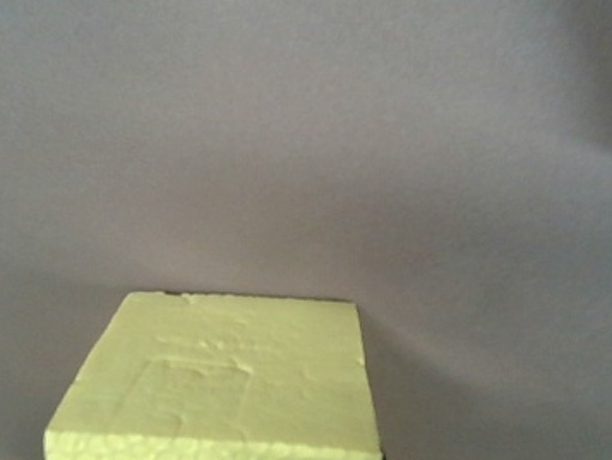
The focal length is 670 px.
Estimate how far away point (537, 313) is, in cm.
16.6
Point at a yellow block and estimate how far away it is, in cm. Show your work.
Position in the image: (215, 445)
Edges: (47, 457), (381, 457)
Apparent size = 381 - 47 = 334 px
Physical size: about 5.9 cm
Distance = focal length * physical size / apparent size = 670 * 5.9 / 334 = 11.8 cm
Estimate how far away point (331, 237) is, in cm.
16.5
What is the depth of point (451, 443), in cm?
17.8
